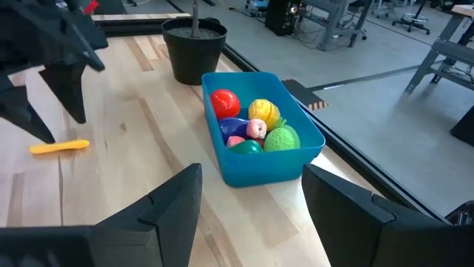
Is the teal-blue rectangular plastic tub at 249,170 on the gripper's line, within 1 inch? no
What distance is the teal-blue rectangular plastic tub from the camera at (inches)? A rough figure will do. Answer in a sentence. The distance between the lens and the teal-blue rectangular plastic tub is 11 inches.
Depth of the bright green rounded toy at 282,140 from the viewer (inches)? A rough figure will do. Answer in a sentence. In camera coordinates, the bright green rounded toy at 282,140 has a depth of 12 inches.
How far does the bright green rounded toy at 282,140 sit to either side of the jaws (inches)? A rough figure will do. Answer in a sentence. The off-center distance of the bright green rounded toy at 282,140 from the gripper centerline is 2 inches to the right.
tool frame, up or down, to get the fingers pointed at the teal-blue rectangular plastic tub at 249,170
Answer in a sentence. In the gripper frame, the vertical direction toward the teal-blue rectangular plastic tub at 249,170 is down.
